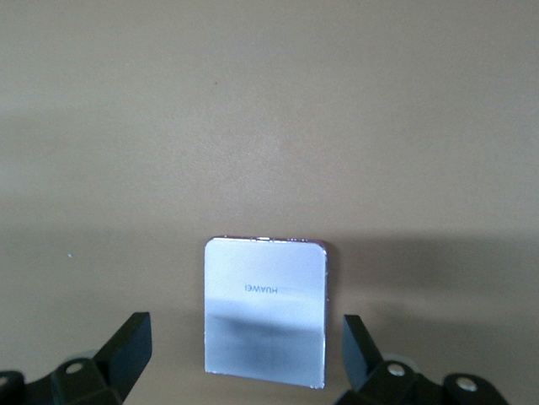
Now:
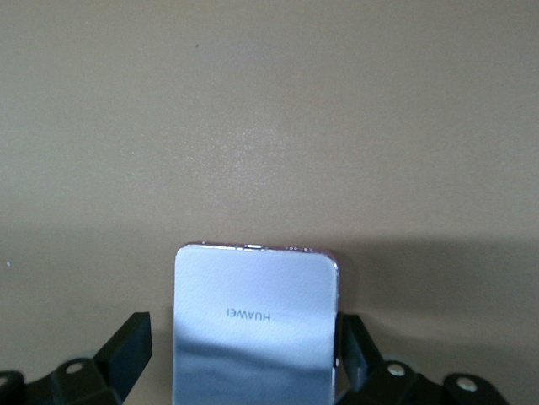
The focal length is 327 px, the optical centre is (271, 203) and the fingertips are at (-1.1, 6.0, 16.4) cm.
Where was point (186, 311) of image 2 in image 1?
[214, 288]
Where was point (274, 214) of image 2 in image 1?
[279, 213]
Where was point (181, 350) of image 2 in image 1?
[211, 321]
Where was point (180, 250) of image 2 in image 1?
[208, 242]
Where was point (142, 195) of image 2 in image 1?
[175, 200]
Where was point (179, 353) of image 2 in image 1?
[209, 325]
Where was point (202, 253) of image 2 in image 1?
[225, 244]
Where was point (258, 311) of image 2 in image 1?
[268, 286]
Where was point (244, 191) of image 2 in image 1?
[255, 196]
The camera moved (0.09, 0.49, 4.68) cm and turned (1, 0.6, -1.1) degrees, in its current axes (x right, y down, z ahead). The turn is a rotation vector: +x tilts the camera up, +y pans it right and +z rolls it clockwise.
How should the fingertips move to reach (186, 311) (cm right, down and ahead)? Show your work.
In image 1: (214, 288)
Lens distortion: small
Corrected for the turn = (214, 288) rotated by (-1, -0.6, 1.1) degrees = (209, 293)
Disparity in x = 209 - 186 = 23 px
Pixels from centre = 209 - 271 = -62 px
Depth = (focal length * move right - pixels from centre * move ahead) / disparity = (327 * 0.09 - (-62) * 4.68) / 23 = (29.43 - (-290.16)) / 23 = 319.59 / 23 = 13.9 cm
Right of the camera = (x - centre x) * depth / focal length = (186 - 271) * 13.9 / 327 = -3.6 cm
Down from the camera = (y - centre y) * depth / focal length = (311 - 203) * 13.9 / 327 = 4.6 cm
Offset = (right, down, depth) - fingertips = (-3.6, 4.6, 13.9) - (-1.1, 6.0, 16.4) = (-2.5, -1.4, -2.5) cm
If I closed now, would that point be between the fingertips? maybe
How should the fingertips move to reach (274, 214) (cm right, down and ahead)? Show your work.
In image 1: (279, 213)
Lens distortion: small
Corrected for the turn = (279, 213) rotated by (-1, -0.6, 1.1) degrees = (275, 219)
Disparity in y = 219 - 214 = 5 px, too small to triangulate
Depth ≈ 15.6 cm
Right of the camera = (x - centre x) * depth / focal length = (274 - 271) * 15.6 / 327 = 0.1 cm
Down from the camera = (y - centre y) * depth / focal length = (214 - 203) * 15.6 / 327 = 0.5 cm
Offset = (right, down, depth) - fingertips = (0.1, 0.5, 15.6) - (-1.1, 6.0, 16.4) = (1.2, -5.5, -0.8) cm
If I closed now, would that point be between the fingertips? no
